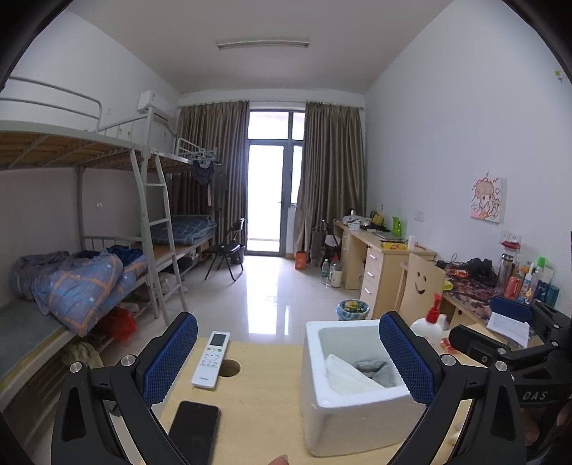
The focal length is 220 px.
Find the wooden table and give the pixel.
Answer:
(265,401)

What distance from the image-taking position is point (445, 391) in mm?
48

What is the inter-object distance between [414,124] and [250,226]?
2.95 metres

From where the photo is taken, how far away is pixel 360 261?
8.148 ft

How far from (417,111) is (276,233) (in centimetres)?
287.7

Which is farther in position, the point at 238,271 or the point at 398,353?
the point at 238,271

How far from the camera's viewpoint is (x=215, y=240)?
353.4 centimetres

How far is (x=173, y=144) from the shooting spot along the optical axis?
323.1 centimetres

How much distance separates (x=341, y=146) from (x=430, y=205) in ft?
6.86

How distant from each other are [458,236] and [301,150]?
2748mm

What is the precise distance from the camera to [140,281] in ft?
4.75

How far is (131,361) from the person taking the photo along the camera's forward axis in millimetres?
62

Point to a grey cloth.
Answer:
(375, 370)

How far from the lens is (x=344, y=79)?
268.9 cm

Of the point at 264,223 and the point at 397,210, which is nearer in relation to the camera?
the point at 397,210

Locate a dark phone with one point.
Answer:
(195, 429)

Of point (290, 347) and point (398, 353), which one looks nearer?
point (398, 353)

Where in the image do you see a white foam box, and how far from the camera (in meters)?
(358,404), 0.179 meters

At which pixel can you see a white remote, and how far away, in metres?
(211,358), 0.413 metres

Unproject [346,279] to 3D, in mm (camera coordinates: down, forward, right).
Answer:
(370, 2576, 710)

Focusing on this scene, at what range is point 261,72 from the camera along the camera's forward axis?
8.576 ft

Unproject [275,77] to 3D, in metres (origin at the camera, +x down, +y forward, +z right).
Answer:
(-2.780, 2.767, -0.198)
